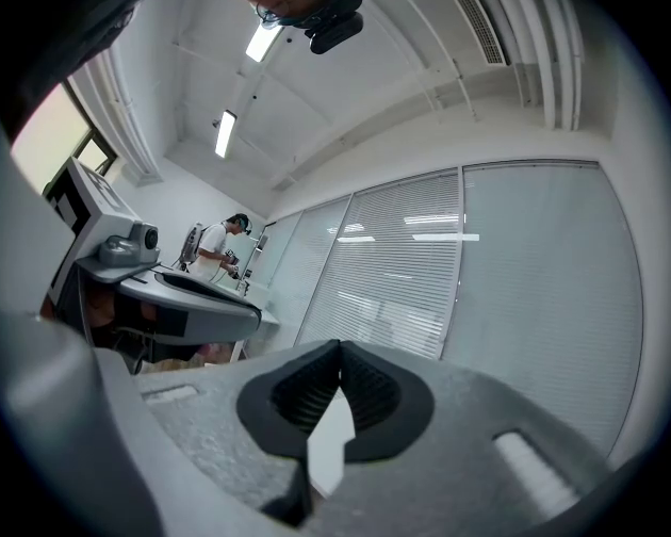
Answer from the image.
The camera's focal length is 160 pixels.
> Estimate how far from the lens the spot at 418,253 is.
From where the picture was taken, the spot at 418,253 is about 39.2 inches away.
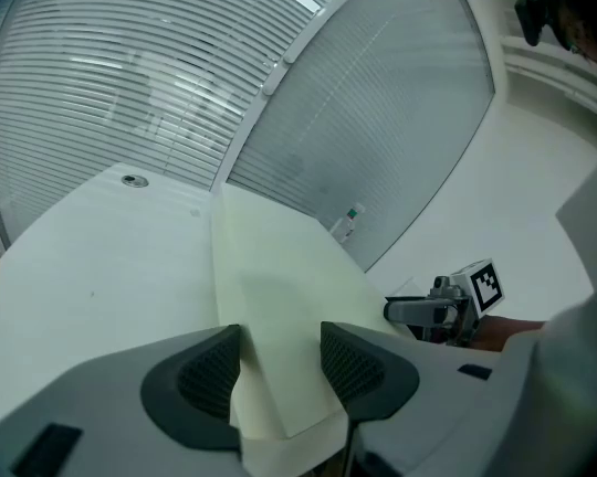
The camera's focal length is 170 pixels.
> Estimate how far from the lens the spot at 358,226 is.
From where the picture was taken, the spot at 358,226 is about 34.6 inches away.
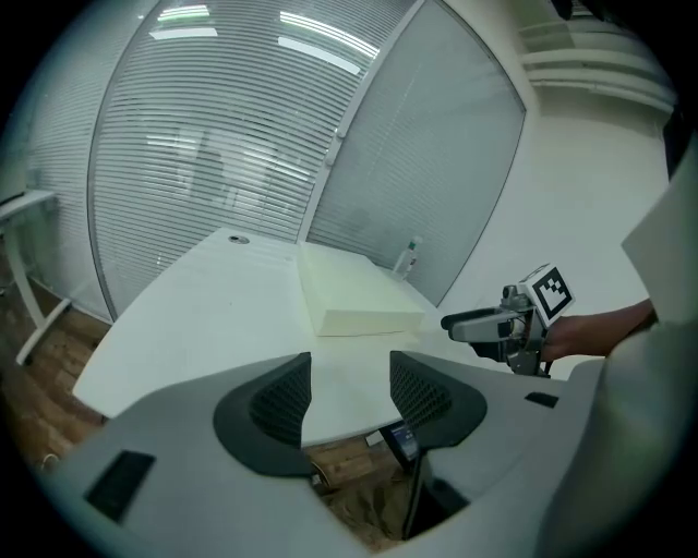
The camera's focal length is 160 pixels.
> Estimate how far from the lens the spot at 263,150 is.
From where the picture was taken, the spot at 263,150 is about 17.8 inches away.
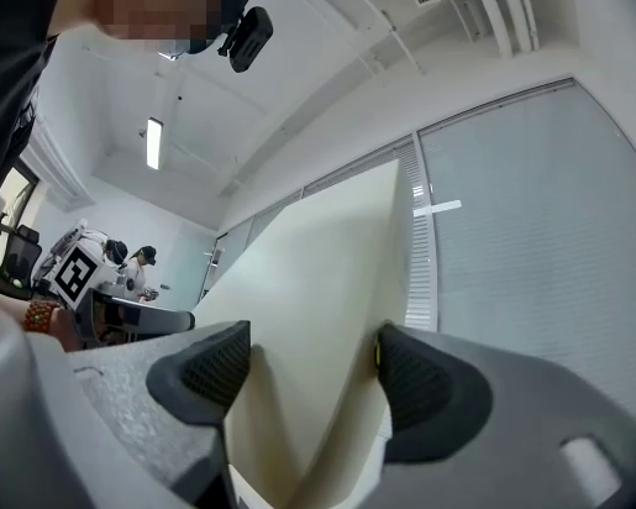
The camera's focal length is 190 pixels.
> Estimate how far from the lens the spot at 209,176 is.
From where the picture was taken, the spot at 209,176 is about 141.2 inches away.
